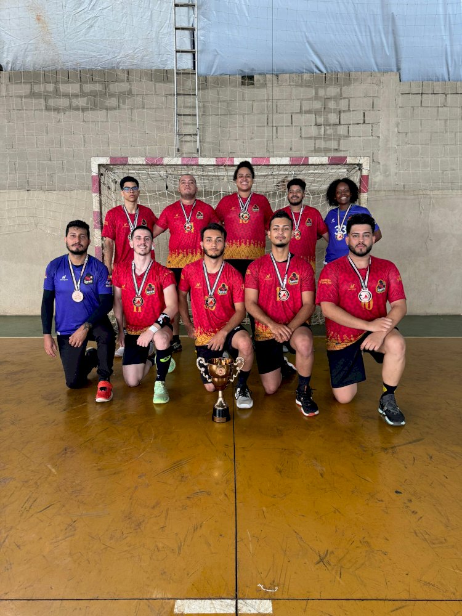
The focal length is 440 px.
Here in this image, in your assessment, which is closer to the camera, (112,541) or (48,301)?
(112,541)

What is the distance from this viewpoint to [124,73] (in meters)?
6.87

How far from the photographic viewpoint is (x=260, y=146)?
7.00 meters

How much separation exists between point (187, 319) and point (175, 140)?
156 inches

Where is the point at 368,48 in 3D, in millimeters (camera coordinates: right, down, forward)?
(2106, -3981, 6781)

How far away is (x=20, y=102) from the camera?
6.99 metres

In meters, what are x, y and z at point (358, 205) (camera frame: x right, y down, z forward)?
(1.50, -1.21, 5.19)

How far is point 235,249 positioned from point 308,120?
336 cm

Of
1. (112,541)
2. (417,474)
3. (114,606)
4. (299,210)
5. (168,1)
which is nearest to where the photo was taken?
(114,606)

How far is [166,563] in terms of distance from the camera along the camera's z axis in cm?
177

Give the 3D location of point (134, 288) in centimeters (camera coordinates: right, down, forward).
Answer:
(-83, -17, 382)

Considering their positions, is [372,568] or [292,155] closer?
[372,568]

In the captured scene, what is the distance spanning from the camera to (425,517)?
2.06m

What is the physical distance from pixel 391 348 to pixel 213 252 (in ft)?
4.96

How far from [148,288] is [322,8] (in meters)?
5.57

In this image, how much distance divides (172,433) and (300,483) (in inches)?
38.4

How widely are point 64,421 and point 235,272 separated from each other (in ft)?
5.57

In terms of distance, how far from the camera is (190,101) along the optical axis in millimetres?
6910

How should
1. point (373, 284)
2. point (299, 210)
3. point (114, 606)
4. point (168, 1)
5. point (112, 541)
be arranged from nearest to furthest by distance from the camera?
point (114, 606)
point (112, 541)
point (373, 284)
point (299, 210)
point (168, 1)

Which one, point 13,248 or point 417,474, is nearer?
point 417,474

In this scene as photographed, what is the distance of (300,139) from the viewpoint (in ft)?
22.9

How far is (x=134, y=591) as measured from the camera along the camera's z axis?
5.38 feet

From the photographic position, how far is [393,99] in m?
6.90
